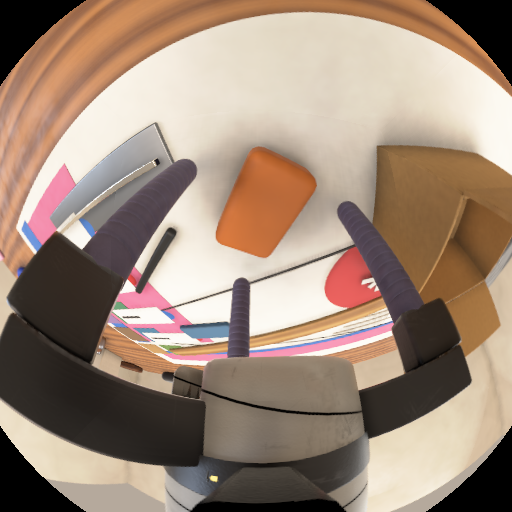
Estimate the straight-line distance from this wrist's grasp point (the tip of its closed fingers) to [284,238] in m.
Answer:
0.04

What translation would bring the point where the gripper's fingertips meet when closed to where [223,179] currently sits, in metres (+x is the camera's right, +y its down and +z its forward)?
(-0.028, -0.035, -0.004)

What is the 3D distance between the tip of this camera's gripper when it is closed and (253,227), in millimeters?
10

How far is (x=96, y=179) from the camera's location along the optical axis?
0.12 meters

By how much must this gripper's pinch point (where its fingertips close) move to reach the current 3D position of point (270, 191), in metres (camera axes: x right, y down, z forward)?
(0.006, -0.016, -0.027)

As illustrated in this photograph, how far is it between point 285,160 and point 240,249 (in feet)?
0.25

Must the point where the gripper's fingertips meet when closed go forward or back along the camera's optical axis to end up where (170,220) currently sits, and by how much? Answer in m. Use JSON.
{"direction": "forward", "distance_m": 0.020}

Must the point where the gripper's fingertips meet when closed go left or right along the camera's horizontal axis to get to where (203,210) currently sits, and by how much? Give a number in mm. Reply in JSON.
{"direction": "left", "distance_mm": 48}

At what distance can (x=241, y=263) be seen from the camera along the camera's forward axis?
198mm

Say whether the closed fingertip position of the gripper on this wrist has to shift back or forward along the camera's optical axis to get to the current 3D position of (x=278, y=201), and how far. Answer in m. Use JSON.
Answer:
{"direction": "back", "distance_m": 0.022}

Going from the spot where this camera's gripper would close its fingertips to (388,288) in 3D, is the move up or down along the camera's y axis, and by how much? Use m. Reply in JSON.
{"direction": "down", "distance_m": 0.039}

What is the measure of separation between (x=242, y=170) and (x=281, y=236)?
0.06m

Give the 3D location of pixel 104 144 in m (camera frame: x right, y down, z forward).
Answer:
(-0.129, -0.095, 0.100)

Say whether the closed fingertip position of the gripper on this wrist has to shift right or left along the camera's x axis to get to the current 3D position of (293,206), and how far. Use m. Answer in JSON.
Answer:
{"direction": "right", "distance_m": 0.022}

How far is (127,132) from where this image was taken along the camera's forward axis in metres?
0.10

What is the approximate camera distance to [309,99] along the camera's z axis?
91 millimetres

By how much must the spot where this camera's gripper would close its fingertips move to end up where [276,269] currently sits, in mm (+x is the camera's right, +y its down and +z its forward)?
(20, 39, 66)

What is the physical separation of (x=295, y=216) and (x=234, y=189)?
0.151 feet

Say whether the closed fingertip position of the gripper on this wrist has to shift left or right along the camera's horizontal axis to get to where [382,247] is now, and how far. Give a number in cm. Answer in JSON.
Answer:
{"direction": "right", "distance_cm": 6.2}

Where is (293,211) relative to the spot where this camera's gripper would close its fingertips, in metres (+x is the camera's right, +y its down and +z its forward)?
(0.023, -0.006, -0.017)
